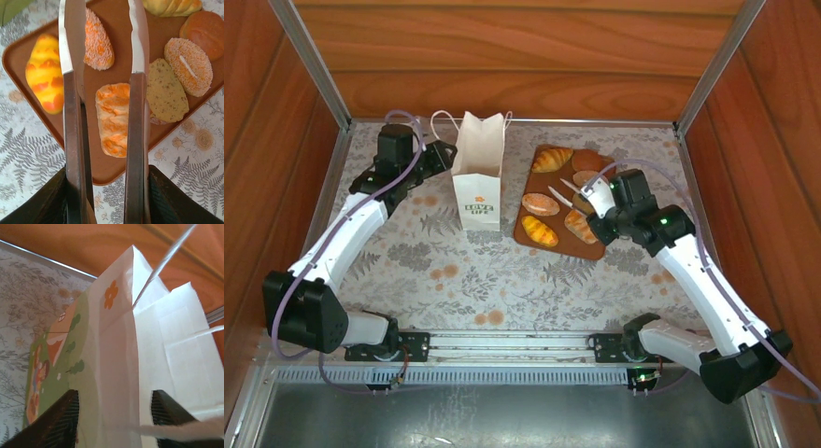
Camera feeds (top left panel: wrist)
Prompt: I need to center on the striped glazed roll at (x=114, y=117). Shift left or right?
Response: For the striped glazed roll at (x=114, y=117), it's right.

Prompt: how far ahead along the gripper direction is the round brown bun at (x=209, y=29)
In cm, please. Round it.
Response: Approximately 27 cm.

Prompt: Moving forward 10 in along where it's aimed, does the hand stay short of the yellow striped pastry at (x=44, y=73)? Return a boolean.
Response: false

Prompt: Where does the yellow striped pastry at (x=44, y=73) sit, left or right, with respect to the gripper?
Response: Left!

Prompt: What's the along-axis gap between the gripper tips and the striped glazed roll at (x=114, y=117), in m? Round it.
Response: 0.16 m or so.

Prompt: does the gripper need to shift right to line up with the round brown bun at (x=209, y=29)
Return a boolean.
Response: true

